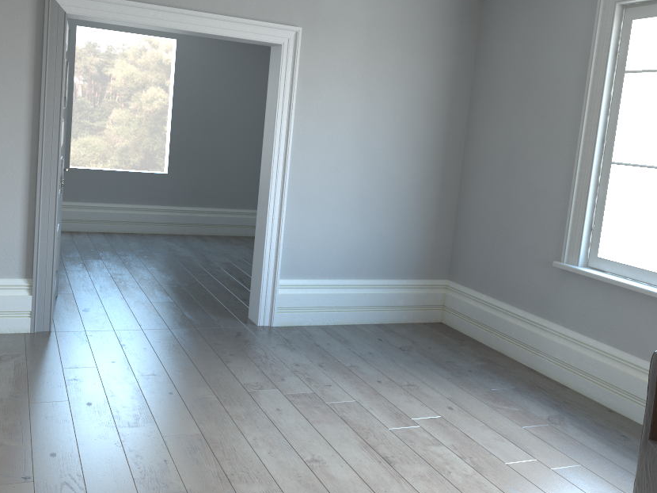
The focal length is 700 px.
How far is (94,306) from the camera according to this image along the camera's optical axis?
17.5ft

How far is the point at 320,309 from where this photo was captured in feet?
17.9

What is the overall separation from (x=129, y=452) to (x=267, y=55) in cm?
682

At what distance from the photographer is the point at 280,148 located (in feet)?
16.7

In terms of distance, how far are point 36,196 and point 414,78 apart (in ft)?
9.54

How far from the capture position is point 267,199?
5.13 meters

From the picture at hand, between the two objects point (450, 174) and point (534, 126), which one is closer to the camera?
point (534, 126)

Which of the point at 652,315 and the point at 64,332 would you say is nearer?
the point at 652,315

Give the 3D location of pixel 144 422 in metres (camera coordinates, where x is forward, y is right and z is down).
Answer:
(3.45, -0.90, 0.86)

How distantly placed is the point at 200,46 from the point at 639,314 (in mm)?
6334

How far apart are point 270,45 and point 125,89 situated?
20.5 ft

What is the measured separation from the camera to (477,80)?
220 inches

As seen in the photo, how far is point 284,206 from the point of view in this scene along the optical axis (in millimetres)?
5149

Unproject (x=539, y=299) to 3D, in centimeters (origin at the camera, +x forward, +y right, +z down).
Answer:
(494, 146, 36)

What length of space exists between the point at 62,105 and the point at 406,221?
8.97 ft

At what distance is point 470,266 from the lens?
5.65m

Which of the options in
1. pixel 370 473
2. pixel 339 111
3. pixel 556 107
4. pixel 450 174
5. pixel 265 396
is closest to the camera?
pixel 370 473

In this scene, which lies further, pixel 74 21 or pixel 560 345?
pixel 74 21

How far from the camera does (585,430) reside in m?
3.93

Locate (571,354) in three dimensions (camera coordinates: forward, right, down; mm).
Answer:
(4598, 1564, 693)

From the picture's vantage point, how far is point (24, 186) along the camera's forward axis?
443 cm

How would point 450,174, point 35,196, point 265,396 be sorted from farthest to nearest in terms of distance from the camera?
point 450,174 > point 35,196 > point 265,396

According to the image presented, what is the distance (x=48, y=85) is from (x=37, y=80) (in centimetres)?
8
